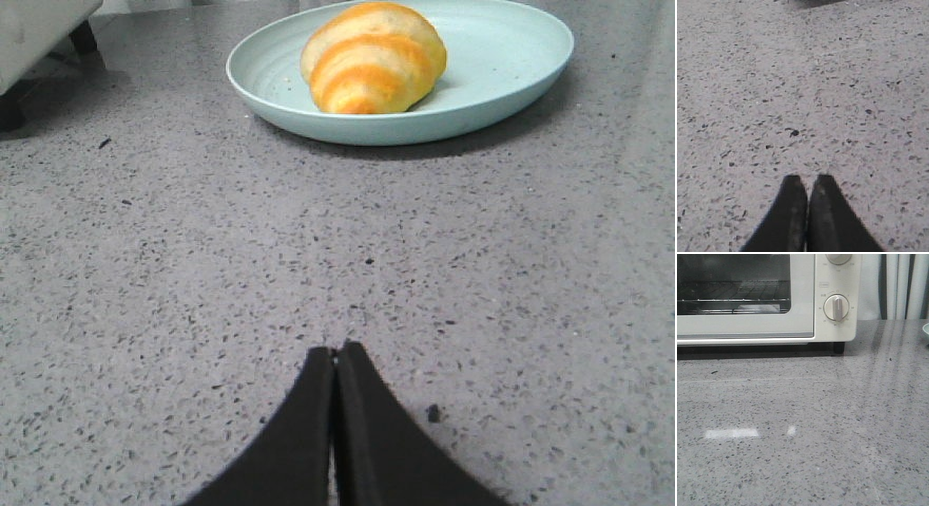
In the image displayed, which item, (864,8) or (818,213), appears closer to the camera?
(818,213)

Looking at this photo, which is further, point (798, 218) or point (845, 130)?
point (845, 130)

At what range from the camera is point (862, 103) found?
0.208m

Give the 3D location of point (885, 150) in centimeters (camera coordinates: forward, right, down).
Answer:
(18.5, 3.4, 1.0)

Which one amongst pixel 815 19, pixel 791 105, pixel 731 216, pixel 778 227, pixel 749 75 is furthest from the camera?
pixel 815 19

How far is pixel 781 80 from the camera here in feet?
0.777

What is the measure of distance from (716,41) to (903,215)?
17.8 cm

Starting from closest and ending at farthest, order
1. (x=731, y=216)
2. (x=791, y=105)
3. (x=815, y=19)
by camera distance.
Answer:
(x=731, y=216)
(x=791, y=105)
(x=815, y=19)

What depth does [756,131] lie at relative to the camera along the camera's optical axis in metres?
0.210

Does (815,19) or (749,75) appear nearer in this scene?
(749,75)

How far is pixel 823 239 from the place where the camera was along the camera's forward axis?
0.084 metres

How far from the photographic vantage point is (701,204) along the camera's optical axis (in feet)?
0.604

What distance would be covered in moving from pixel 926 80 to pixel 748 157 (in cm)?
9.1

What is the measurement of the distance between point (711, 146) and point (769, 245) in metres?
0.133

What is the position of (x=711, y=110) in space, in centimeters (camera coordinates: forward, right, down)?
(23.0, -4.7, -0.8)

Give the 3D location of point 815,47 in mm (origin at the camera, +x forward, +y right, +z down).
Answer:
(254, 7, -46)

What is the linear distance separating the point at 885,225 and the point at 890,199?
0.036 feet

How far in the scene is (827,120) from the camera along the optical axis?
0.205m

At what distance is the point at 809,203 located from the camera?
98 mm

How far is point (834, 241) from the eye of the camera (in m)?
0.083

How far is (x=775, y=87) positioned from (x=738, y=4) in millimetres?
119

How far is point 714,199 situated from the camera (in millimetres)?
185
